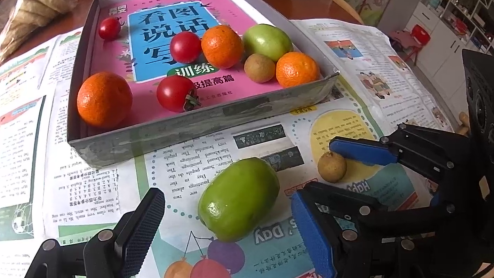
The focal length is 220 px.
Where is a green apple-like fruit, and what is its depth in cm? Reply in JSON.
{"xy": [266, 40], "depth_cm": 18.1}
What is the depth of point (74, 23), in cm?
26.5
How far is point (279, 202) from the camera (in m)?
0.145
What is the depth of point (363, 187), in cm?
15.6
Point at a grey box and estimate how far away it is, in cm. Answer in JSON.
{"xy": [115, 145], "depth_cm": 12.8}
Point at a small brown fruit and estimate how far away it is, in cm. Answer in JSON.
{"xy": [258, 67], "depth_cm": 17.6}
